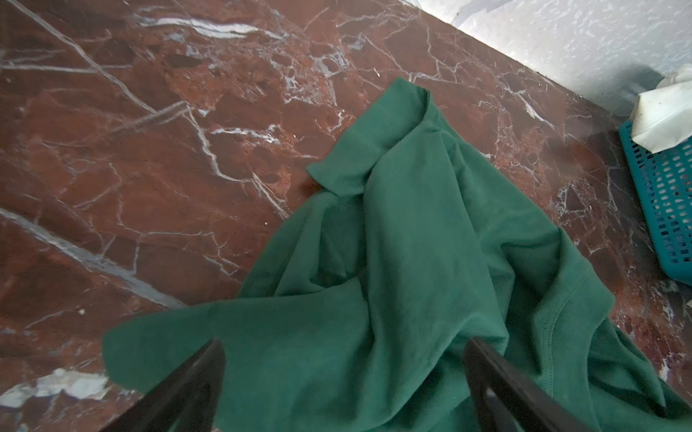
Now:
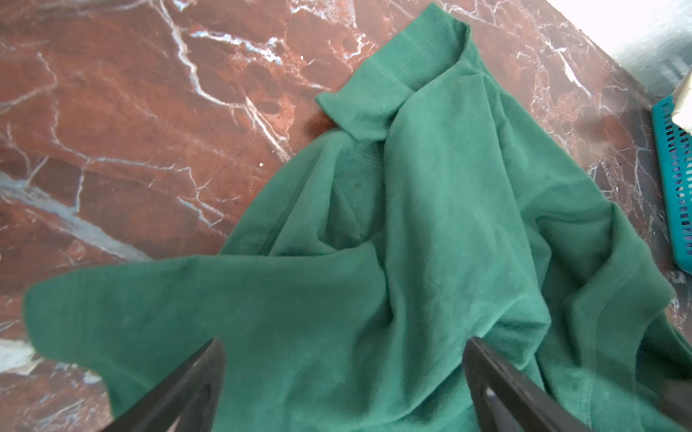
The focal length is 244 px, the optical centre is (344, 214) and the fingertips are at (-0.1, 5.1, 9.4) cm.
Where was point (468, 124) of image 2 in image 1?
[431, 174]
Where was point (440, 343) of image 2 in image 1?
[410, 358]
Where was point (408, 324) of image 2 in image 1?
[386, 344]
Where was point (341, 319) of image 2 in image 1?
[333, 343]
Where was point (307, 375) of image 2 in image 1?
[307, 392]
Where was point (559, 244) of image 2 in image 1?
[520, 267]
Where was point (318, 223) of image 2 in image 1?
[309, 268]
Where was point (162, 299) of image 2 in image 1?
[196, 335]
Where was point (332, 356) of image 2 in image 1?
[327, 375]
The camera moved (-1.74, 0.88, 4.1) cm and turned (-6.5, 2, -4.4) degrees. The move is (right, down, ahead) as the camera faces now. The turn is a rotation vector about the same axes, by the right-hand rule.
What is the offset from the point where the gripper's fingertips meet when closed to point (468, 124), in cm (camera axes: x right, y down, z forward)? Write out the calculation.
In image 1: (431, 174)
Lens distortion: small
Corrected for the turn = (431, 174) rotated by (6.5, -2, 4.4) degrees = (427, 152)
Shift in x = 427 - 468 = -41 px
Pixels from centre = 427 - 344 = 83 px
Depth = (focal length * move right - pixels from centre * move ahead) / shift = (244 * (-1.74) - 83 * 4.1) / (-41) = (-424.56 - 340.3) / (-41) = -764.86 / (-41) = 18.7 cm
Right of the camera: about 9.5 cm
Down from the camera: about -6.5 cm
From the fingertips = (right, down, depth) - fingertips = (9.5, -6.5, 18.7) - (-0.1, 5.1, 9.4) = (9.6, -11.6, 9.3) cm
Between the fingers? no
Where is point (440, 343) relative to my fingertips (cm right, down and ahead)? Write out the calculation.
In image 1: (410, 358)
Lens distortion: small
Corrected for the turn = (410, 358) rotated by (6.5, -2, 4.4) degrees = (388, 326)
Shift in x = 388 - 440 = -52 px
Pixels from centre = 388 - 344 = 44 px
Depth = (focal length * move right - pixels from centre * move ahead) / shift = (244 * (-1.74) - 44 * 4.1) / (-52) = (-424.56 - 180.4) / (-52) = -604.96 / (-52) = 11.6 cm
Right of the camera: about 4.6 cm
Down from the camera: about 5.8 cm
From the fingertips = (right, down, depth) - fingertips = (4.6, 5.8, 11.6) - (-0.1, 5.1, 9.4) = (4.7, 0.7, 2.2) cm
Between the fingers? no
